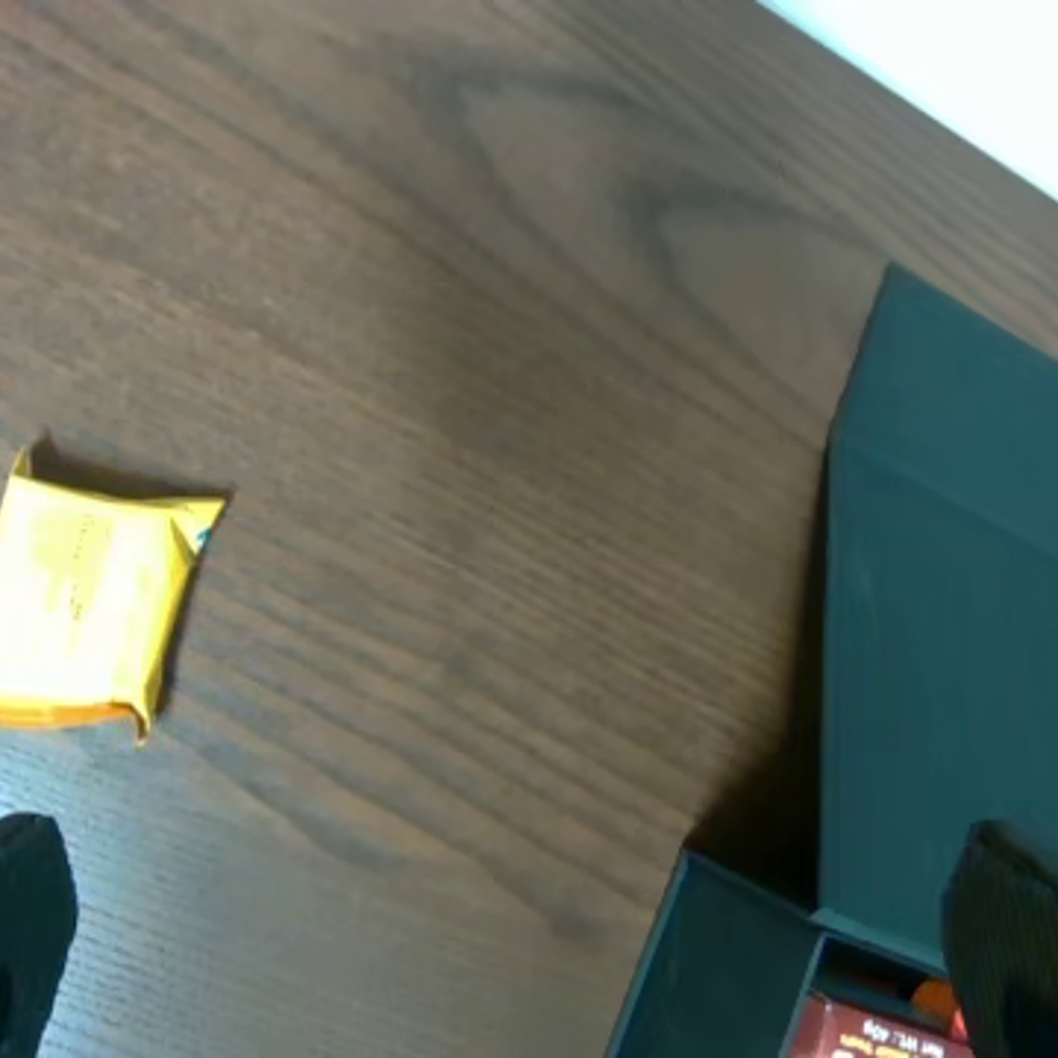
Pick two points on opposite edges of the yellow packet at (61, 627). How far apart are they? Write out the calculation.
True size ≈ 7.4 cm
Endpoints: (28, 728), (105, 497)
Apparent size = √((105 − 28)² + (728 − 497)²) = 243 px
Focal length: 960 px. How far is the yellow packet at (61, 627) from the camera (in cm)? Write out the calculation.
Depth = focal length × true size ÷ apparent size = 960 × 7.4 ÷ 243 = 29.2 cm
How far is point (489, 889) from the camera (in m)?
0.322
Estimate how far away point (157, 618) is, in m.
0.280
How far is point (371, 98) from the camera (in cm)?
32.6
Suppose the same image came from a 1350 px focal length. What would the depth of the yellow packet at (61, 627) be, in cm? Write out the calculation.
Depth = focal length × true size ÷ apparent size = 1350 × 7.4 ÷ 243 = 41.1 cm
